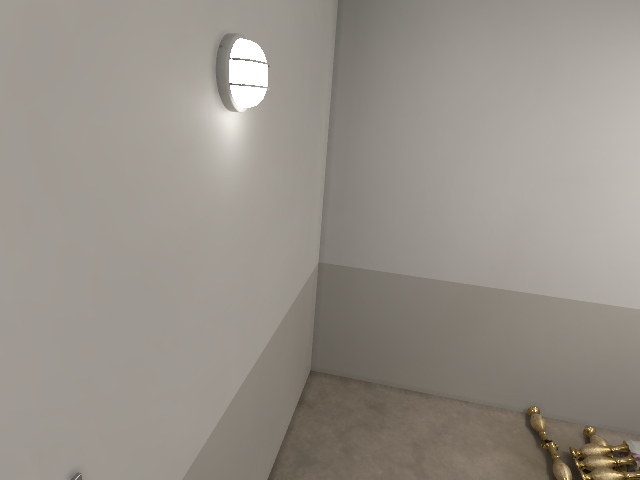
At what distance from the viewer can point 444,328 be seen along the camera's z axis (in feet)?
8.99

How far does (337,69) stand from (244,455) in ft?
6.91

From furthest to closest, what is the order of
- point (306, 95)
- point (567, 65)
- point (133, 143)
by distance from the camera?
1. point (567, 65)
2. point (306, 95)
3. point (133, 143)

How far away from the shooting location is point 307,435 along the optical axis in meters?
2.47

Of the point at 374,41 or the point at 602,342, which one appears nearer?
the point at 374,41

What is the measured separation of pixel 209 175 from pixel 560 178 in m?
2.11

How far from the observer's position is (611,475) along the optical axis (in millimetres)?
2190

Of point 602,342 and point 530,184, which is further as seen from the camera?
point 602,342

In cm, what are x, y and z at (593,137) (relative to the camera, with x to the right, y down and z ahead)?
(151.9, -56.9, 221.3)

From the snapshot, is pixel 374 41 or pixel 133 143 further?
pixel 374 41

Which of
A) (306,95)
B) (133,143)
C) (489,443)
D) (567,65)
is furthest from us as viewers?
(489,443)

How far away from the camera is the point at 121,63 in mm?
684

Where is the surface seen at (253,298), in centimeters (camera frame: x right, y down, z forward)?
(-25.5, 22.5, 153.0)

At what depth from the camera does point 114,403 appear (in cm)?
78.9

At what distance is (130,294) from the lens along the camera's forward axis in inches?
31.21

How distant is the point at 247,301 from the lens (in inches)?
57.81

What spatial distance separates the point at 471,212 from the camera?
2473mm

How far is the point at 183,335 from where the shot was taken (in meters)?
1.03

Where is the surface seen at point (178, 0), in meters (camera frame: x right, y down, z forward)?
(-0.290, -0.491, 0.818)

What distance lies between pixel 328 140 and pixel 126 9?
1906 millimetres

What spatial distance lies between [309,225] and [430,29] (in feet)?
4.24

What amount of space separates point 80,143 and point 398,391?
2.79 metres

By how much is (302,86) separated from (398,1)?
3.019 ft
